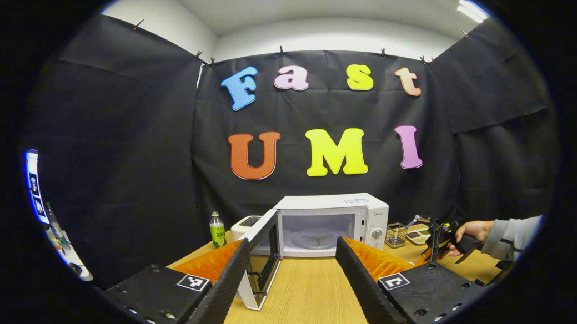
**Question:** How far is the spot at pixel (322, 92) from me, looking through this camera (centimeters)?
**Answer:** 100.4 centimeters

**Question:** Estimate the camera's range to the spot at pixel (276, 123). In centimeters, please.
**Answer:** 100.5 centimeters

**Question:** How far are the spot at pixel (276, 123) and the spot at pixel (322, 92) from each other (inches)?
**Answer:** 14.2 inches

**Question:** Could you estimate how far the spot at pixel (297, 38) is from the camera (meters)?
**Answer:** 1.276 meters

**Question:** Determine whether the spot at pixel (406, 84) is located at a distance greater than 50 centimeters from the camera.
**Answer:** yes

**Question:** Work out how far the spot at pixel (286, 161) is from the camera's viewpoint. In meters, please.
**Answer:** 0.972 meters

